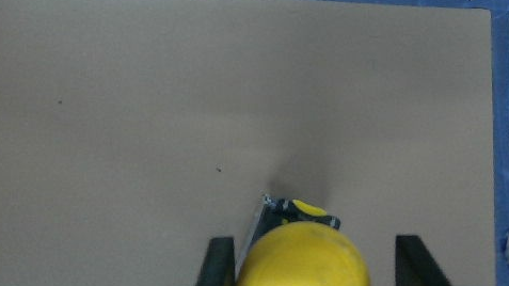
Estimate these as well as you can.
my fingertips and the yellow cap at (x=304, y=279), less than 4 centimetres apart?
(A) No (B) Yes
(B)
